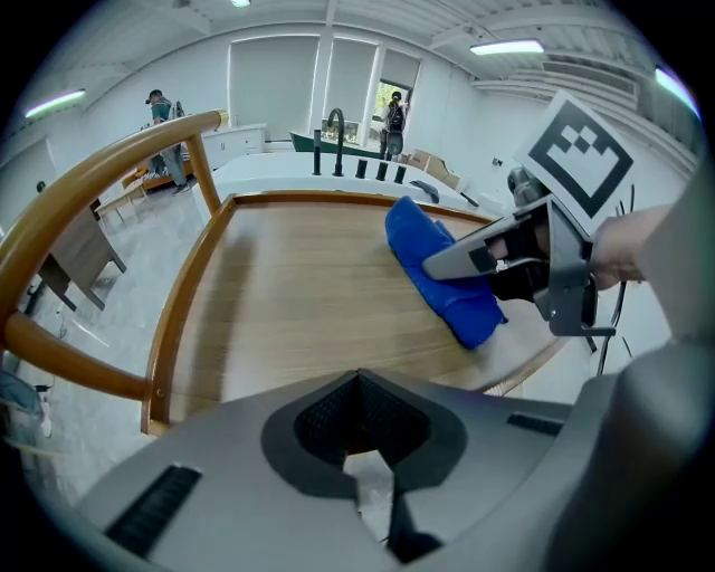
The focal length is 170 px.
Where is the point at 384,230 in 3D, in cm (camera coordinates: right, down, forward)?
(3.8, -7.9, 22.3)

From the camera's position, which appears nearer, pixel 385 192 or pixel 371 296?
pixel 371 296

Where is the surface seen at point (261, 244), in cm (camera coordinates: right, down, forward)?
(-10.7, -5.0, 17.2)

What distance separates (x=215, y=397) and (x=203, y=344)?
4.2cm

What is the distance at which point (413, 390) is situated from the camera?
7.2cm

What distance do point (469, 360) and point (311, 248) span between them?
19.5 cm

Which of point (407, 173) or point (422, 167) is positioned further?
point (422, 167)

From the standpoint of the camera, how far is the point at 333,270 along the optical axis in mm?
167

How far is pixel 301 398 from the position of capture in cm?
6.8

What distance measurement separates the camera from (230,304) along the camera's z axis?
4.97 inches

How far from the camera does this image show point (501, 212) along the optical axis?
2085 millimetres

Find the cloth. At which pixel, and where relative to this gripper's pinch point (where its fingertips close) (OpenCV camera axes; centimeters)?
(441, 280), offset (7.4, -6.0, 4.3)

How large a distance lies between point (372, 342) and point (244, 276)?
0.134 m

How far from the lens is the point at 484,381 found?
11.8 centimetres

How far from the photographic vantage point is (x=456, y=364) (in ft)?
0.415

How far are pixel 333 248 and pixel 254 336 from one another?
4.73 inches

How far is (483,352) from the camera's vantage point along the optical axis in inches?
5.35

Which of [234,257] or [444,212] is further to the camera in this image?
[444,212]
